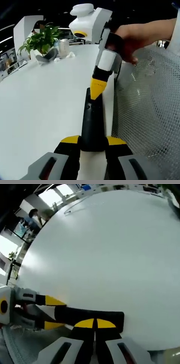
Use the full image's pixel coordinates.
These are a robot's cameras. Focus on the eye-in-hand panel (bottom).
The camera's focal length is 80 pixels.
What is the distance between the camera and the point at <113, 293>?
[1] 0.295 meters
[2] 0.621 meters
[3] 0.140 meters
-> 3
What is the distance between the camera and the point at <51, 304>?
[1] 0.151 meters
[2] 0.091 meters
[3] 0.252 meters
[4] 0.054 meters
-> 1
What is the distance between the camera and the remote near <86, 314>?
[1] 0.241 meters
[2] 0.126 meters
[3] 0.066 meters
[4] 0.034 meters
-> 2
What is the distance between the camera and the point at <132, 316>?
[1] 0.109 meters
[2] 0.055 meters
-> 1
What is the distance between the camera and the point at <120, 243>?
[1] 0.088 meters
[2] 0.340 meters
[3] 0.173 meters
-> 3
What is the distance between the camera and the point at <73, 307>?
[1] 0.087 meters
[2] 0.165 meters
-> 2
